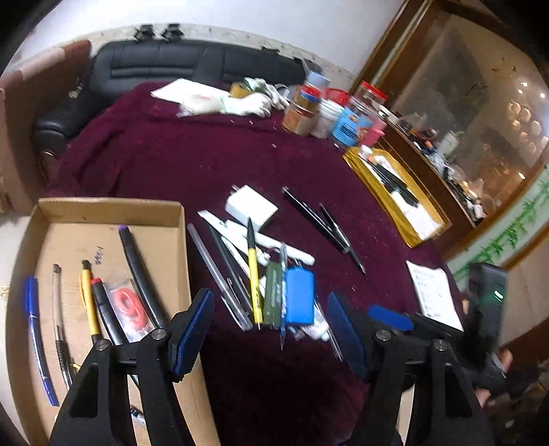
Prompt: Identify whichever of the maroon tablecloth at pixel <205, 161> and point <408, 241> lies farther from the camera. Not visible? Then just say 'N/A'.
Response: point <408, 241>

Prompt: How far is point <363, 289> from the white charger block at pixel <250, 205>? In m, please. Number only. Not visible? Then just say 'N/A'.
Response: 0.214

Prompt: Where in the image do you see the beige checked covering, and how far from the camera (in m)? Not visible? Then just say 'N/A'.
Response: N/A

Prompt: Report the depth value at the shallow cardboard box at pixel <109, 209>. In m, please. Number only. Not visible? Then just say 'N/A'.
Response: 0.183

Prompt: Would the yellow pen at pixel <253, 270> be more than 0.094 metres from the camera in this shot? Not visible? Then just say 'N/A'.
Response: Yes

